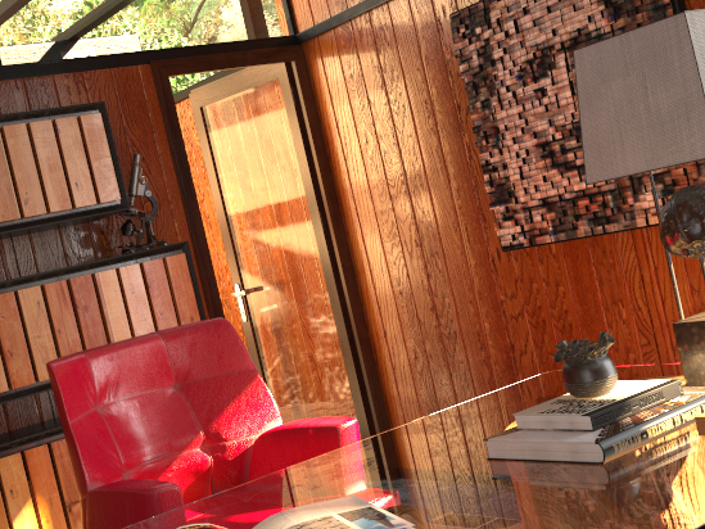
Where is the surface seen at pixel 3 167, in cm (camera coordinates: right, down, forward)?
(-115, -32, 370)

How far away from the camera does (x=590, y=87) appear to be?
2339mm

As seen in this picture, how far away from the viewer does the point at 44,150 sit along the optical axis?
379 centimetres

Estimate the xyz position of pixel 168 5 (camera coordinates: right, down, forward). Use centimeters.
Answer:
(-74, -104, 454)

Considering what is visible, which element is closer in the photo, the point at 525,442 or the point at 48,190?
the point at 525,442

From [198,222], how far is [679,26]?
2631 mm

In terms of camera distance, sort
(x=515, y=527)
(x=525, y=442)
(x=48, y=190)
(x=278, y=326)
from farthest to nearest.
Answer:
(x=278, y=326) > (x=48, y=190) > (x=525, y=442) > (x=515, y=527)

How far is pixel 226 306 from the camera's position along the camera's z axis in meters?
5.80

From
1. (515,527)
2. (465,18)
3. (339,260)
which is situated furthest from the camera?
(339,260)

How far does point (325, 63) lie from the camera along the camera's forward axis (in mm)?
4788

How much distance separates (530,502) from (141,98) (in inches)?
118

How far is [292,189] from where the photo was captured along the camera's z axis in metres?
5.02

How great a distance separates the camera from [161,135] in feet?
14.5

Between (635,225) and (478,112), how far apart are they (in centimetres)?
75

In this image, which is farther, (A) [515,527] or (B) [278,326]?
(B) [278,326]

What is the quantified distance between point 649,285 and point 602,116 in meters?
1.53

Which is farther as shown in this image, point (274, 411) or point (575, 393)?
point (274, 411)

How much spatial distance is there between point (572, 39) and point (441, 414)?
1525 millimetres

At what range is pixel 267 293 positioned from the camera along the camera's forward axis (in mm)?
5238

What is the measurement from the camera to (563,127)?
380 centimetres

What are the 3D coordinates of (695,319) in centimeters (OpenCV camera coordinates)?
(70, 11, 238)

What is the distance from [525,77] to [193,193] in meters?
1.39

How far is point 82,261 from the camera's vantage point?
4167 millimetres
